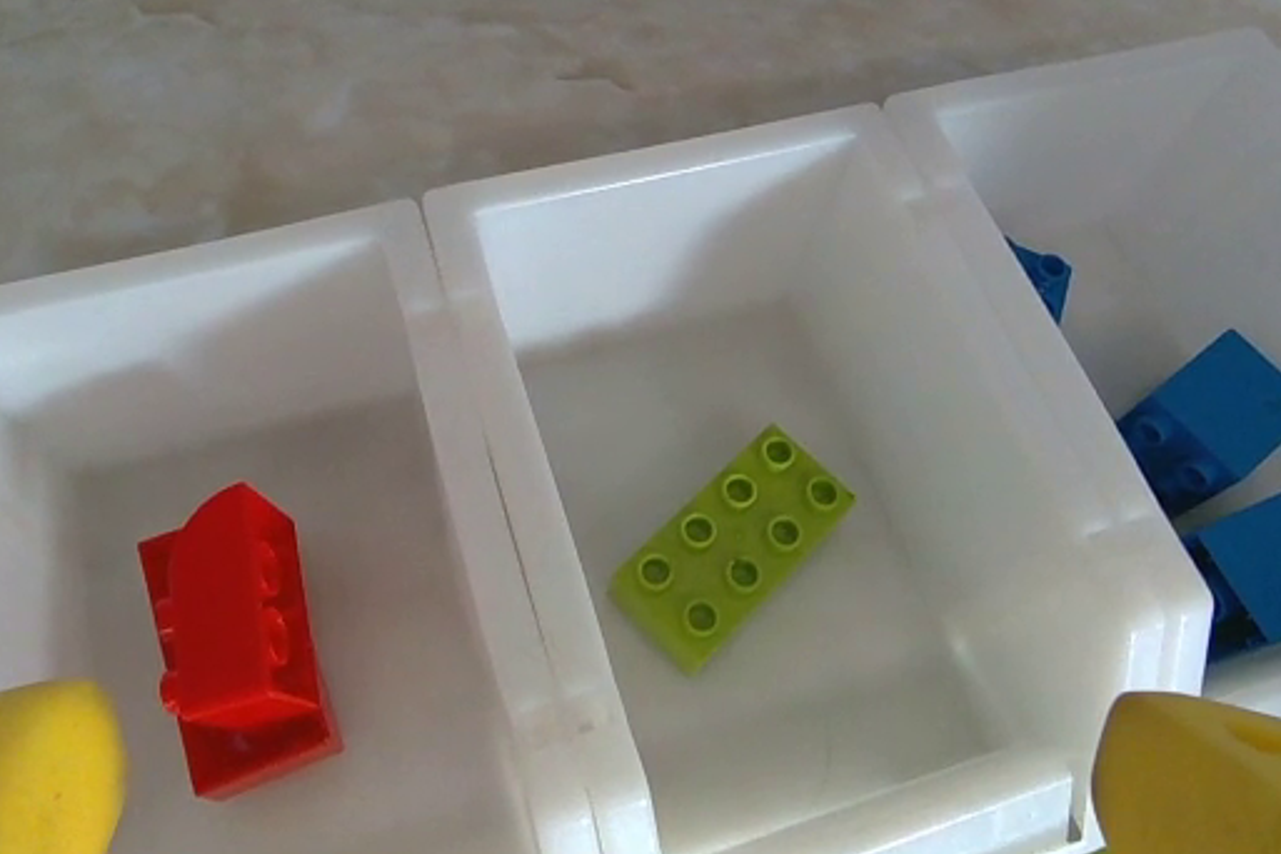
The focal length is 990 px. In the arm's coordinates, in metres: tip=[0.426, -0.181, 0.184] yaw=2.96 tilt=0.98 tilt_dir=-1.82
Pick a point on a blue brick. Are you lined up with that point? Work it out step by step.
Blue brick: at (1202, 433)
Where the gripper would land, going straight down: (554, 830)
Gap right in the picture ≈ 0.176 m
Gap up in the picture ≈ 0.104 m
Picture right, in the arm's axes = (cos(yaw), sin(yaw)) = (cos(2.96), sin(2.96)) = (-0.984, 0.181)
Picture up, in the arm's axes = (-sin(yaw), cos(yaw)) = (-0.181, -0.984)
Move = gap right × picture right + gap up × picture up = 0.176 × (-0.984, 0.181) + 0.104 × (-0.181, -0.984) = (-0.192, -0.070) m
Goal = tip + move = (0.426, -0.181) + (-0.192, -0.070) = (0.234, -0.251) m
Length of the move = √((-0.192)² + (-0.070)²) = 0.204 m
Lined up (within 0.02 m)? 0.204 ≥ 0.02, so no
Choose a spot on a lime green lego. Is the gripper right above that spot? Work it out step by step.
Lime green lego: at (725, 553)
Where the gripper would land, going straight down: (554, 830)
Gap right in the picture ≈ 0.046 m
Gap up in the picture ≈ 0.071 m
Picture right, in the arm's axes = (cos(yaw), sin(yaw)) = (cos(2.96), sin(2.96)) = (-0.984, 0.181)
Picture up, in the arm's axes = (-sin(yaw), cos(yaw)) = (-0.181, -0.984)
Move = gap right × picture right + gap up × picture up = 0.046 × (-0.984, 0.181) + 0.071 × (-0.181, -0.984) = (-0.058, -0.062) m
Goal = tip + move = (0.426, -0.181) + (-0.058, -0.062) = (0.368, -0.243) m
Length of the move = √((-0.058)² + (-0.062)²) = 0.085 m
Lined up (within 0.02 m)? 0.085 ≥ 0.02, so no
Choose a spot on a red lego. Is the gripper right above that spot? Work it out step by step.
Red lego: at (243, 690)
Where the gripper would land, going straight down: (554, 830)
Gap right in the picture ≈ -0.063 m
Gap up in the picture ≈ 0.028 m
Picture right, in the arm's axes = (cos(yaw), sin(yaw)) = (cos(2.96), sin(2.96)) = (-0.984, 0.181)
Picture up, in the arm's axes = (-sin(yaw), cos(yaw)) = (-0.181, -0.984)
Move = gap right × picture right + gap up × picture up = -0.063 × (-0.984, 0.181) + 0.028 × (-0.181, -0.984) = (0.057, -0.039) m
Goal = tip + move = (0.426, -0.181) + (0.057, -0.039) = (0.483, -0.220) m
Length of the move = √(0.057² + (-0.039)²) = 0.069 m
Lined up (within 0.02 m)? 0.069 ≥ 0.02, so no
